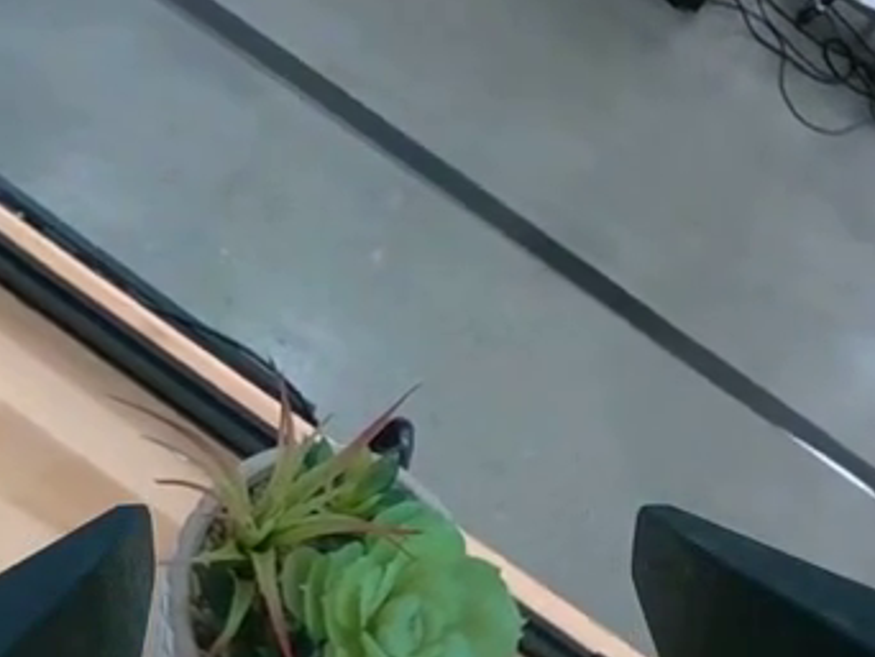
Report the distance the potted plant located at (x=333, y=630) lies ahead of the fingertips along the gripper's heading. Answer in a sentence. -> In the gripper's forward direction, the gap from the tips to the potted plant located at (x=333, y=630) measures 0.154 m.
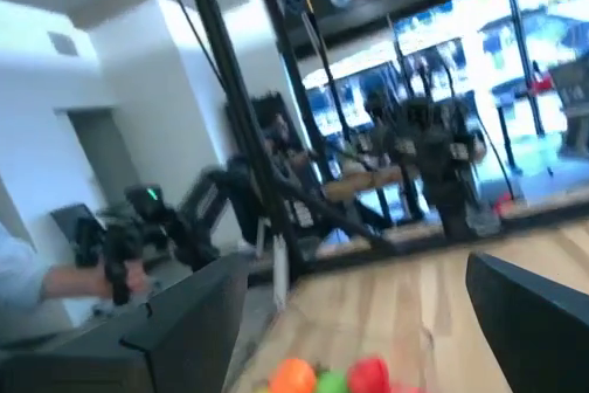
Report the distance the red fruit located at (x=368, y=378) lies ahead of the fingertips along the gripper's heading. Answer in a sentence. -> In the gripper's forward direction, the gap from the tips to the red fruit located at (x=368, y=378) measures 0.201 m.
